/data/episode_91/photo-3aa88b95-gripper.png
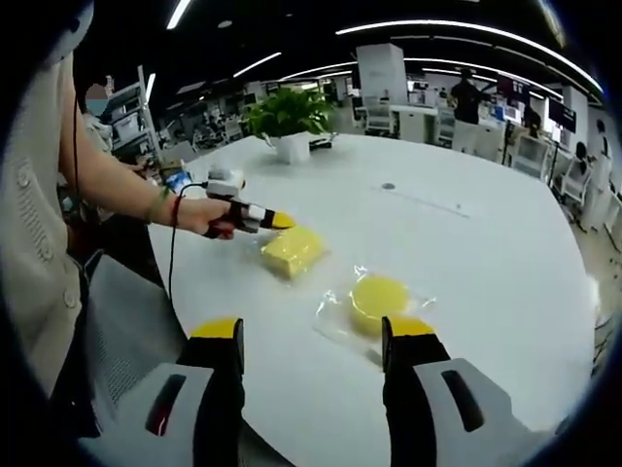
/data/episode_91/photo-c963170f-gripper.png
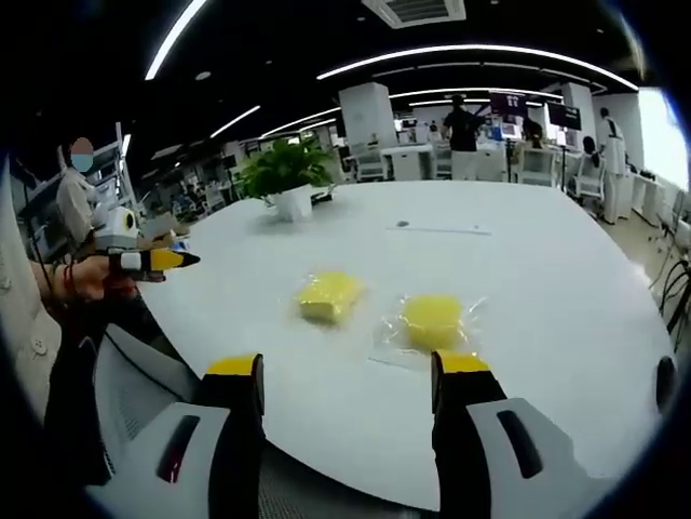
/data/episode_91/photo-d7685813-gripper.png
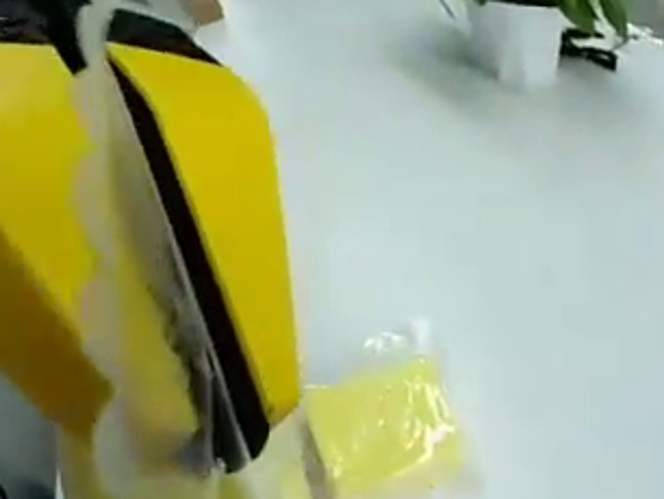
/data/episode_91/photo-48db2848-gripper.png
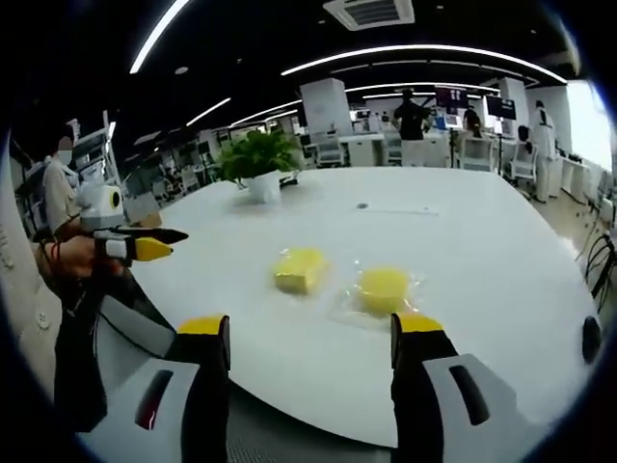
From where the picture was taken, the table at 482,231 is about 39cm away.
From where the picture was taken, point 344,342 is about 26cm away.
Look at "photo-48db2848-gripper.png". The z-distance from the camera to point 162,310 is 37cm.
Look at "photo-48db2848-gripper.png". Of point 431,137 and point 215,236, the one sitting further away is point 431,137.
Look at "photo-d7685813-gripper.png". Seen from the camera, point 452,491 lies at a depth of 26cm.
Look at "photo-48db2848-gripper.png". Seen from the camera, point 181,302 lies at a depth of 39cm.
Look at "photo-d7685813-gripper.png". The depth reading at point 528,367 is 31cm.
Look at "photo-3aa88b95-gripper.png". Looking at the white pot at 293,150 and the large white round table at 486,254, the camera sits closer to the large white round table.
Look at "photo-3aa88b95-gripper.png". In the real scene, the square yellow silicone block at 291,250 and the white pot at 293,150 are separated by 58cm, point to point.
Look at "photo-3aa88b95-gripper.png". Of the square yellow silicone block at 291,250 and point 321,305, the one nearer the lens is point 321,305.
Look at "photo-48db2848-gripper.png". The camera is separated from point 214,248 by 60cm.
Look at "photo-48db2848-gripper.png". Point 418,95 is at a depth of 436cm.
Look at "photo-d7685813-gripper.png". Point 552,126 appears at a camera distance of 53cm.
